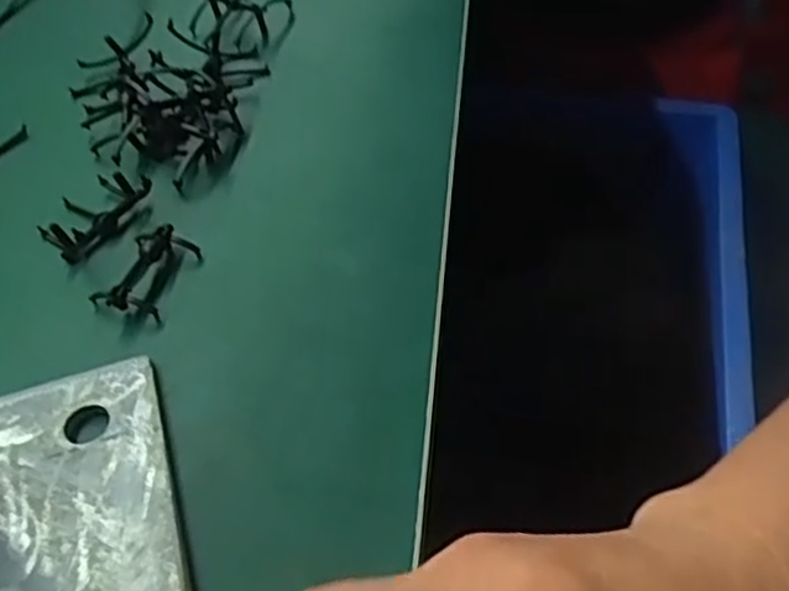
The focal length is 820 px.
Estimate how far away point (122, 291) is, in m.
0.373
